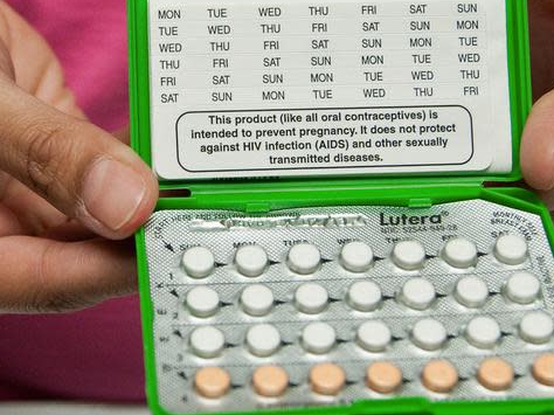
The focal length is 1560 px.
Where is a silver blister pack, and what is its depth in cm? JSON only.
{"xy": [351, 318], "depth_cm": 29.6}
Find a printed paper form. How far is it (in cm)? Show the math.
Position in the image: (327, 83)
Opposite edges: (151, 83), (507, 83)
Span in pixels = 507 - 151 = 356 px
True span: about 7.0 cm
Depth = focal length * true span / span in pixels = 1560 * 7.0 / 356 = 30.7 cm
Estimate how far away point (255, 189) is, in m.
0.308
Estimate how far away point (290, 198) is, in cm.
30.6
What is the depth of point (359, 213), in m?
0.308
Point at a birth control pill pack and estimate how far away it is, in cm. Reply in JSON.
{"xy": [341, 174], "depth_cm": 30.9}
